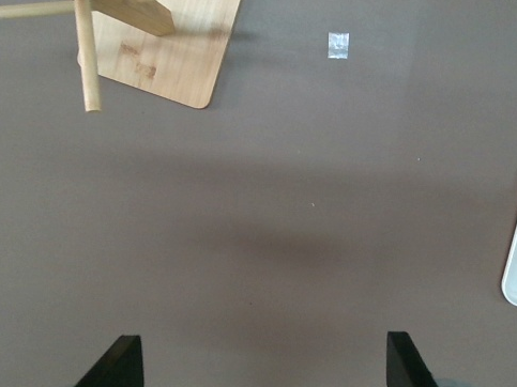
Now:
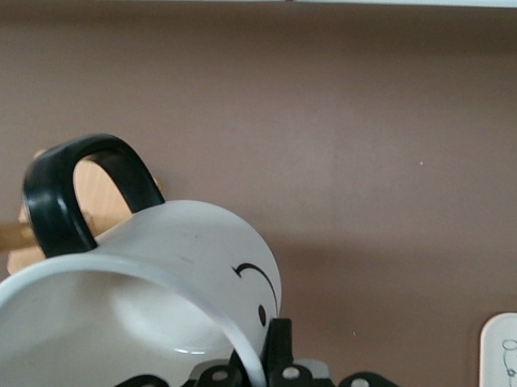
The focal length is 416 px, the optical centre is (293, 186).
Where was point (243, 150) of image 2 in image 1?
out of view
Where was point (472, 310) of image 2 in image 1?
out of view
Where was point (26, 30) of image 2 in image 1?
out of view
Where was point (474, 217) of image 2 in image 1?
out of view
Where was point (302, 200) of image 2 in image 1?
[389, 21]
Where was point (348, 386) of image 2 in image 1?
on the gripper
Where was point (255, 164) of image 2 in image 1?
out of view
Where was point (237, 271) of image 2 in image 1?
moved
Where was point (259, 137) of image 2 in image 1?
out of view
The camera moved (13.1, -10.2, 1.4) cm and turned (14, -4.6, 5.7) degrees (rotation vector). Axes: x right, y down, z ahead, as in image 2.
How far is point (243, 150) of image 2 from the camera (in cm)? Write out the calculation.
In image 1: out of view, so can't triangulate
Depth by eye ~ 50.8 cm
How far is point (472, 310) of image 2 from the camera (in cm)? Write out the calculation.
In image 1: out of view, so can't triangulate
Depth by eye ~ 49.4 cm
